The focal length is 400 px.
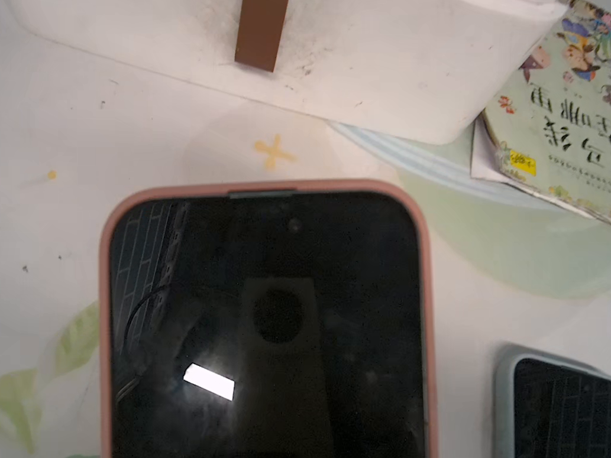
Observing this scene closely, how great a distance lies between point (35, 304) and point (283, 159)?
13.8 cm

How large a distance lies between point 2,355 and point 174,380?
114 millimetres

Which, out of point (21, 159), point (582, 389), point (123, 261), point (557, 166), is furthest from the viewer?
point (557, 166)

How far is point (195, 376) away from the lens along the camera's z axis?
0.270 feet

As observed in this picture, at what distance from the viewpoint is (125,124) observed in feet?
0.681

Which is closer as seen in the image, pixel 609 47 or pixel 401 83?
pixel 401 83

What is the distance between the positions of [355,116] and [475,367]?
143 millimetres

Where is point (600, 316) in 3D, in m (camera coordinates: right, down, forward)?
(0.170, 0.050, 0.241)

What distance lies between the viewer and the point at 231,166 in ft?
0.701

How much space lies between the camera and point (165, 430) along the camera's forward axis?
7.9 centimetres

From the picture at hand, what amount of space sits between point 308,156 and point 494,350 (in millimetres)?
140

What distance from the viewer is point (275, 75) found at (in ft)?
0.736

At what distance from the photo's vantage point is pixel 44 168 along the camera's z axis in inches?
7.28

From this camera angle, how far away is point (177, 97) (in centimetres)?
22.5

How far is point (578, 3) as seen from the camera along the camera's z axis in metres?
0.365

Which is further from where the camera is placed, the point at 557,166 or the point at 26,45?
the point at 557,166

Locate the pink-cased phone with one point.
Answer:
[265, 380]

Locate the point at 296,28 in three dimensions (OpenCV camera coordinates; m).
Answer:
(-0.006, -0.086, 0.205)
